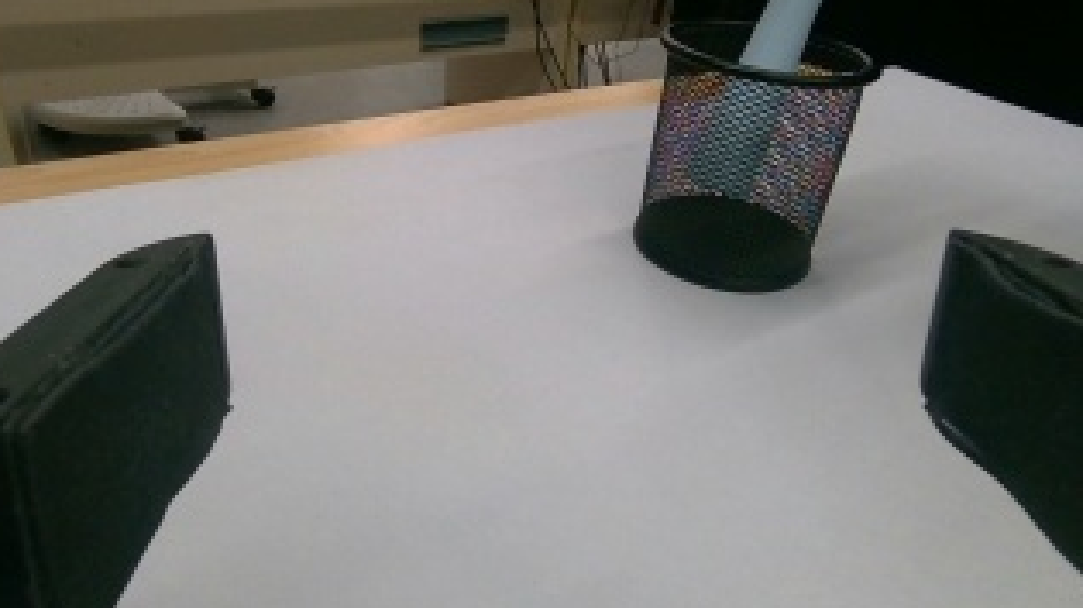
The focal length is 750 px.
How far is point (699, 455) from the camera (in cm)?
23.6
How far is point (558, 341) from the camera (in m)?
0.285
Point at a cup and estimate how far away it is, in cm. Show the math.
Position in the image: (751, 132)
Endpoints: (653, 139), (835, 177)
Apparent span = √((835 - 653)² + (177 - 139)²) = 186 px
Physical span ≈ 7.6 cm
Depth = focal length · physical span / apparent span = 750 · 7.6 / 186 = 30.6 cm
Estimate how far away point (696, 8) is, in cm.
154.1
